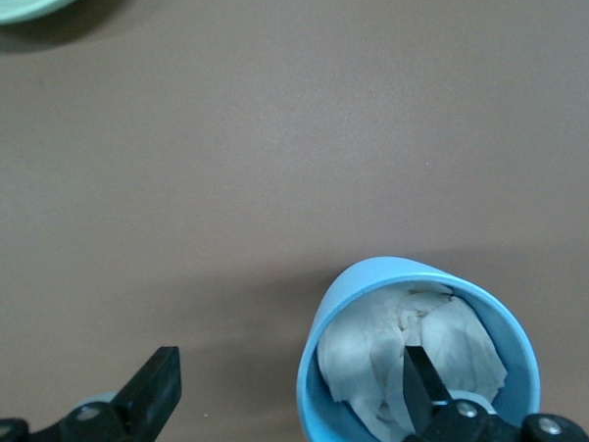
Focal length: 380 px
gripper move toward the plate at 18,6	14.9 cm to the left / 16.7 cm up / 5.2 cm forward
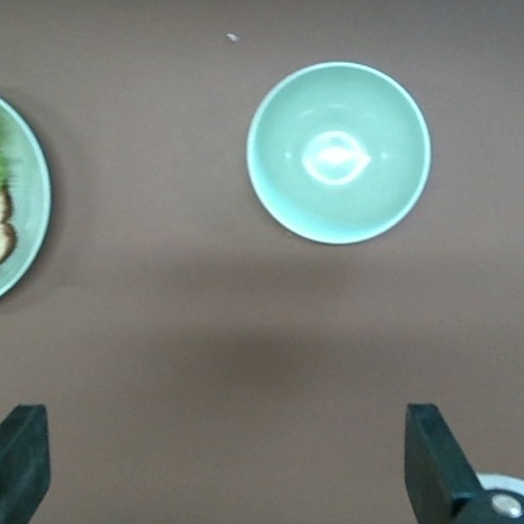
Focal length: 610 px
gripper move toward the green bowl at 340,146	6.9 cm to the right / 6.7 cm up / 33.3 cm forward
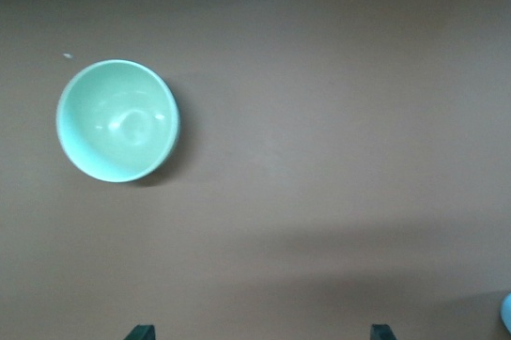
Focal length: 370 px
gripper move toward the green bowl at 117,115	19.5 cm to the left / 13.4 cm up / 28.8 cm forward
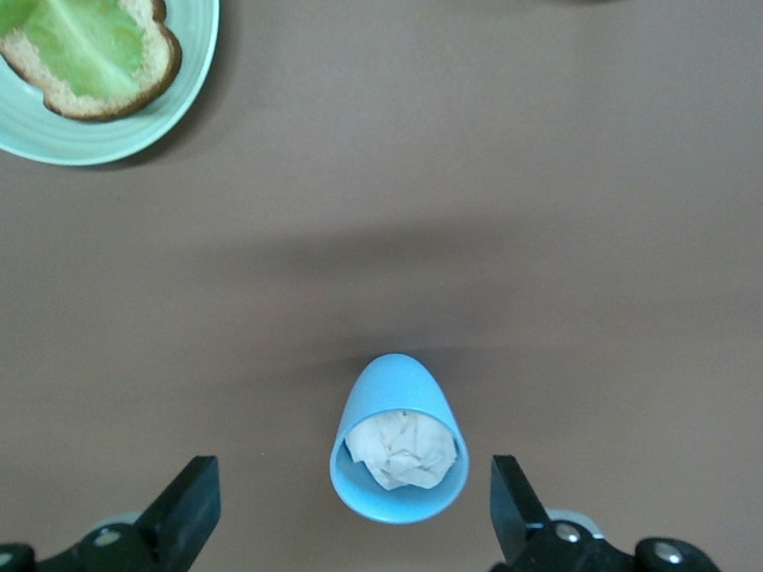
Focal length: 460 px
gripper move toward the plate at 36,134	21.1 cm to the left / 15.0 cm up / 14.0 cm forward
